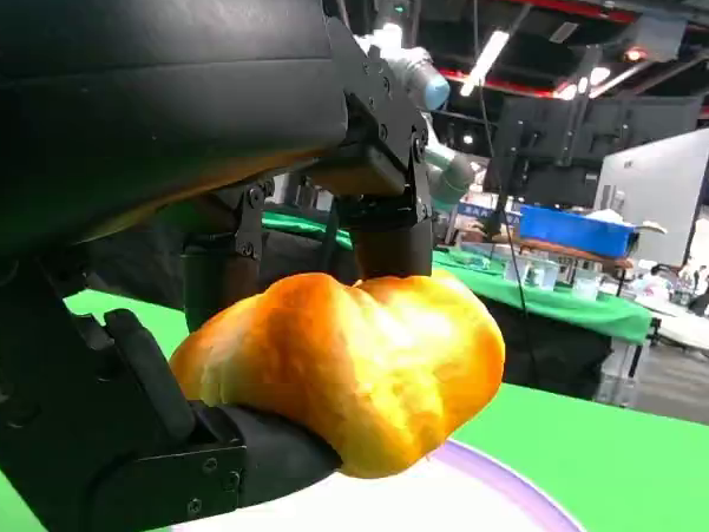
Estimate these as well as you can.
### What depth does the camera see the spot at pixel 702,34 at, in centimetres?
It's roughly 424.9 cm from the lens.

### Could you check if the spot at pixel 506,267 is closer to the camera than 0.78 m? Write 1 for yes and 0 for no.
0

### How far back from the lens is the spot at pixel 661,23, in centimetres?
414.5 cm, roughly.

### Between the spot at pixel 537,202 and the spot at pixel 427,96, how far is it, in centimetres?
Approximately 99.8 cm.

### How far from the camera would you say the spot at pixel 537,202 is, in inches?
The spot at pixel 537,202 sits about 96.6 in away.

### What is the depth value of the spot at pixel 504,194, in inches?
About 97.9 in.

